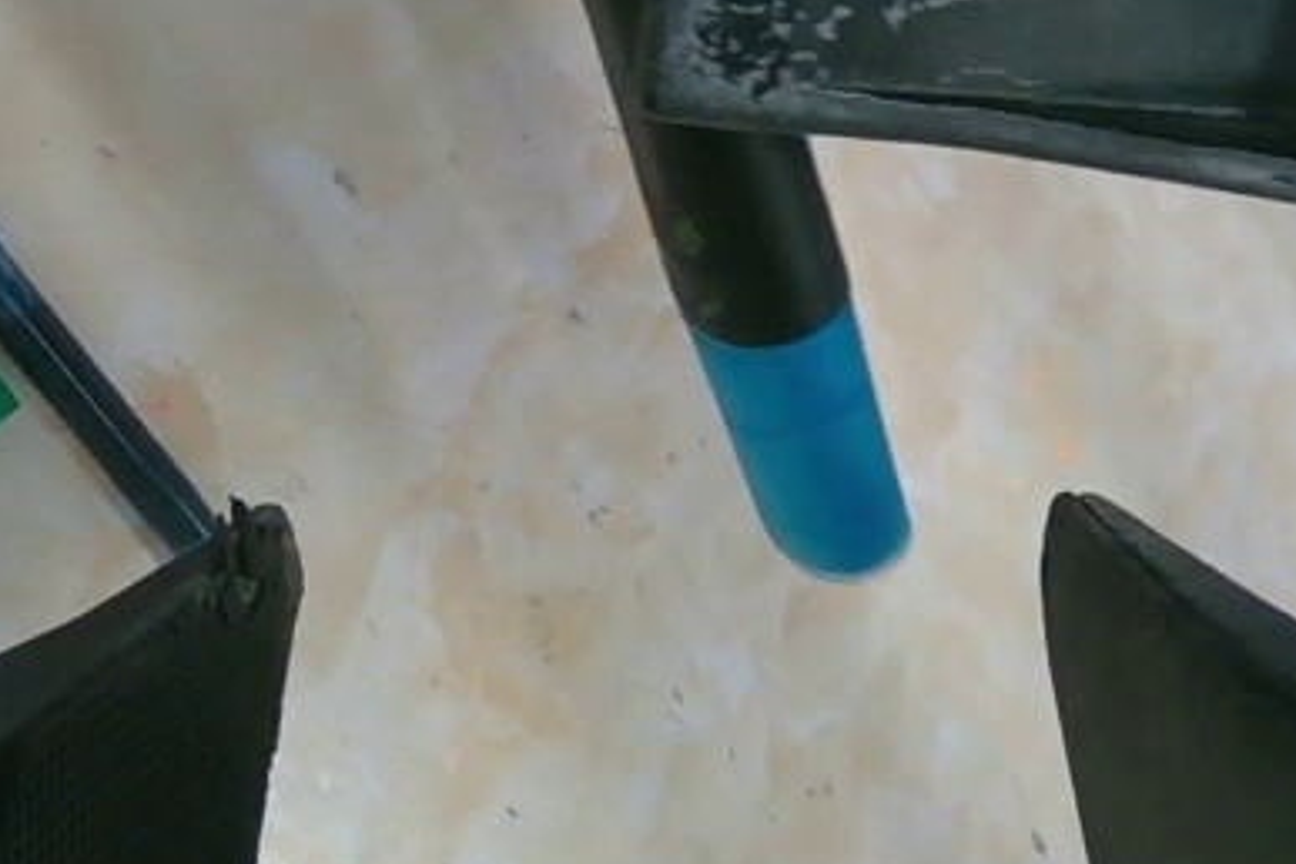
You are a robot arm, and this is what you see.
Q1. What's the minimum gripper opening that fits around the blue cap in mm?
A1. 15

